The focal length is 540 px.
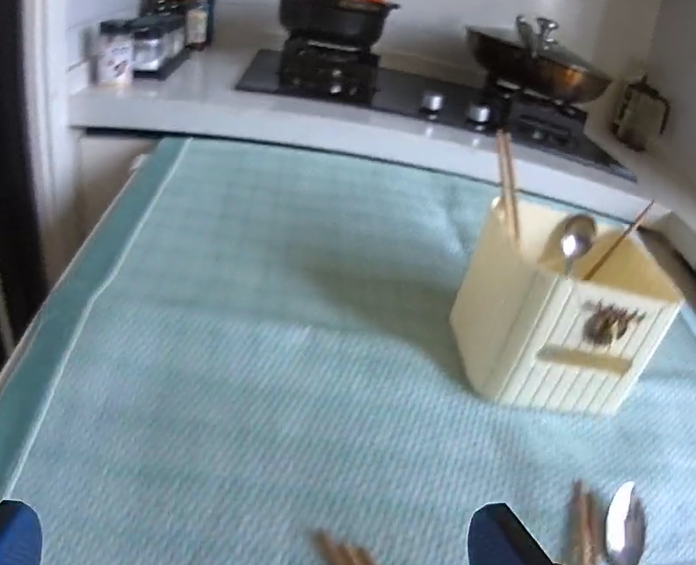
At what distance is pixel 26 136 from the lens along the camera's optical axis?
0.691 meters

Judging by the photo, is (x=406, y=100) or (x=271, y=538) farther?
(x=406, y=100)

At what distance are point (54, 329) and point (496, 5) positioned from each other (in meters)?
1.267

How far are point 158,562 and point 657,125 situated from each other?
1.432 metres

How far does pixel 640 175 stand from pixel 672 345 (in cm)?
54.9

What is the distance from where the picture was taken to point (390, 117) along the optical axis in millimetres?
855

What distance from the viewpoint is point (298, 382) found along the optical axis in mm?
406

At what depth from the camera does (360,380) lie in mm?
422

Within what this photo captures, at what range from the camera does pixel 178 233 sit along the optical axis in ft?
1.813

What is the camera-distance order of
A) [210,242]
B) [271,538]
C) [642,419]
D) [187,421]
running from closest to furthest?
[271,538]
[187,421]
[642,419]
[210,242]

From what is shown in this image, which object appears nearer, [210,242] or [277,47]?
[210,242]

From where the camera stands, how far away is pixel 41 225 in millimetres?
773

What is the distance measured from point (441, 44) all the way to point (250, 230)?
0.941 metres

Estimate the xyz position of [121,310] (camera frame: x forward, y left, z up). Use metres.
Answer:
(0.417, 0.184, -0.020)

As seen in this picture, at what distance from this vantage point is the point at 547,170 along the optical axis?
2.716ft

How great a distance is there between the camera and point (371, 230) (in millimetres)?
637

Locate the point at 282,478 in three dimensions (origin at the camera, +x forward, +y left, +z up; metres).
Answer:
(0.329, 0.040, -0.125)

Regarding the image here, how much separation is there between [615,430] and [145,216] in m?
0.527

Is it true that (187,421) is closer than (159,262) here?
Yes

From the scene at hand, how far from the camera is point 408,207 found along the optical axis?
27.97 inches

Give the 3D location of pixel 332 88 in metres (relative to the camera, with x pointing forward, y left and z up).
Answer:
(0.951, 0.018, 0.355)

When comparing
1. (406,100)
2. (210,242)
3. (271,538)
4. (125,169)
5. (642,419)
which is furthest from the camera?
(406,100)

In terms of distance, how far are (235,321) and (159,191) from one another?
0.275 m
